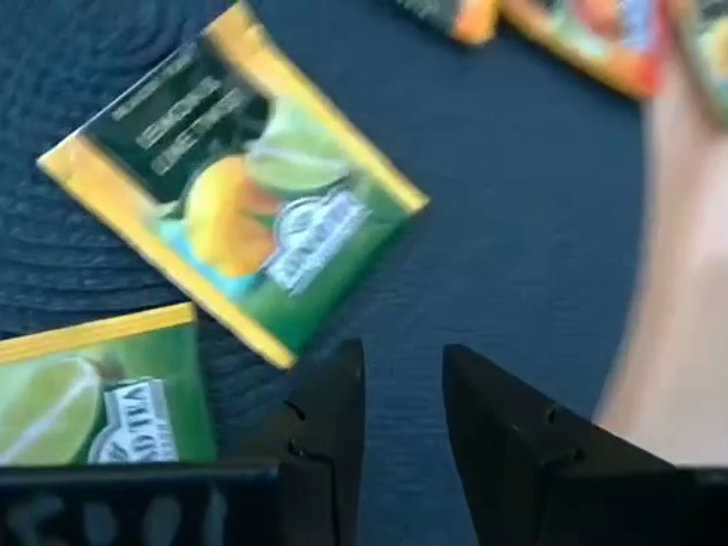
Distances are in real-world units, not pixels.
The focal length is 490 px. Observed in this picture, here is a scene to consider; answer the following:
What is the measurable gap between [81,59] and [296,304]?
0.08 metres

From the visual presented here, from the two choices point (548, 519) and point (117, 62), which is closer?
point (548, 519)

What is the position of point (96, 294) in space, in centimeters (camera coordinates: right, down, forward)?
(-6.5, 0.5, 11.9)

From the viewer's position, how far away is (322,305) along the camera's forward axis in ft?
0.45

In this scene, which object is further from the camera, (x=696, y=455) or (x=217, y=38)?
(x=696, y=455)

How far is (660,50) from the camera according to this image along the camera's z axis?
20.4 cm

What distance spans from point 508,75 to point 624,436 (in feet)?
0.45

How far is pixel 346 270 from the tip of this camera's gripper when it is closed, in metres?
0.04

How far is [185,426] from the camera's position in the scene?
11.8cm

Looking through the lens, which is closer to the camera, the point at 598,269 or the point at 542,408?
the point at 542,408

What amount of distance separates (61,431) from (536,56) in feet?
0.61

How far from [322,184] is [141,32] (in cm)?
6.1

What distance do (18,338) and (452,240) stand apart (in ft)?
0.39

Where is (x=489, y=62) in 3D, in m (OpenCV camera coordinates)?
(0.043, -0.073, 0.171)

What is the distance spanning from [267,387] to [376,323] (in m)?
0.04

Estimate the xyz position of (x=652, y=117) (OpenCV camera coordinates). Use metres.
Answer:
(0.118, -0.063, 0.199)

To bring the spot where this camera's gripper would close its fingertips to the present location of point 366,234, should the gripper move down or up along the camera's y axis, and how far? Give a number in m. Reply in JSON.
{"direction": "up", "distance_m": 0.031}

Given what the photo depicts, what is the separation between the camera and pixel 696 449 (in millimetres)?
189

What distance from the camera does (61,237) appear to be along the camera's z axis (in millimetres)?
117

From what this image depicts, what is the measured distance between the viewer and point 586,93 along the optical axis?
18.6cm

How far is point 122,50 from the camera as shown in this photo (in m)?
0.13

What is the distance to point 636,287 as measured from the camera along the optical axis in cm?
18.5

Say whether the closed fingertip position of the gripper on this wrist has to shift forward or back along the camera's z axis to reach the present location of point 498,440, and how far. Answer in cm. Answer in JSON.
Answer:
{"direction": "back", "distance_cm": 3.5}

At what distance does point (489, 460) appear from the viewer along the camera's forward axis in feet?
0.26

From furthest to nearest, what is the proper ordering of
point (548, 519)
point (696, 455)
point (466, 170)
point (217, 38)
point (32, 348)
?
point (696, 455), point (466, 170), point (217, 38), point (32, 348), point (548, 519)

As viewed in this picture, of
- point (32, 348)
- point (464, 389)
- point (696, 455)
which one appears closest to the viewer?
point (464, 389)

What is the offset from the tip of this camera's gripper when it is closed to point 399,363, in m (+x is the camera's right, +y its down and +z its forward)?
(0.000, 0.007, 0.037)
